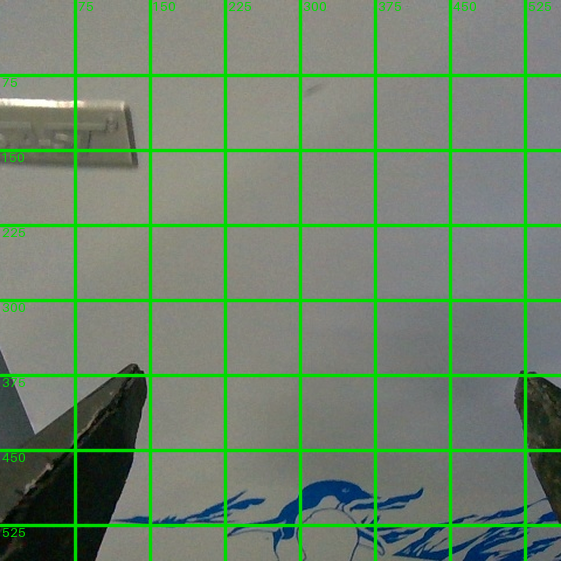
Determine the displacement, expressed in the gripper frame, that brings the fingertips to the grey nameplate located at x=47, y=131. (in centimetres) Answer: left by 10.6, then up by 3.0, then forward by 11.7
